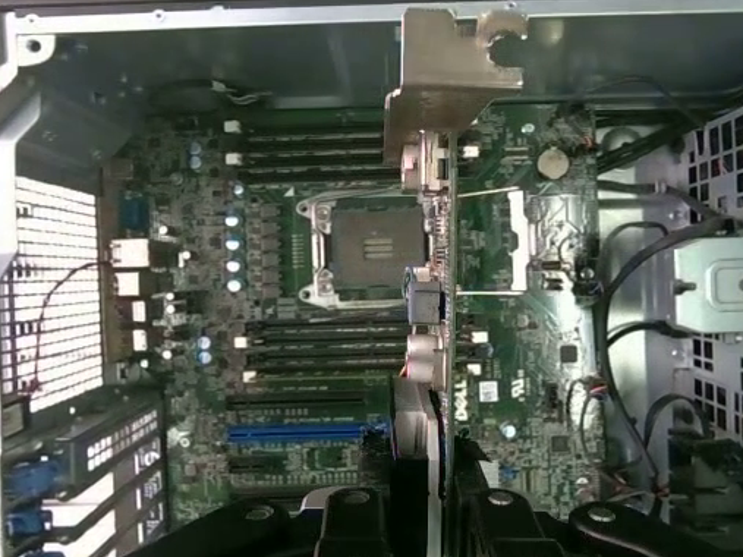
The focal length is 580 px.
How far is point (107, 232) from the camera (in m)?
0.344
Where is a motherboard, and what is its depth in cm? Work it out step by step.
Pixel: (280, 232)
Endpoints: (114, 318), (587, 306)
Span in pixels = √((587 − 114)² + (318 − 306)²) = 473 px
Physical span ≈ 29.9 cm
Depth = focal length × physical span / span in pixels = 580 × 29.9 / 473 = 36.7 cm
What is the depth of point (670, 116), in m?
0.379
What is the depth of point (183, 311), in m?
0.371
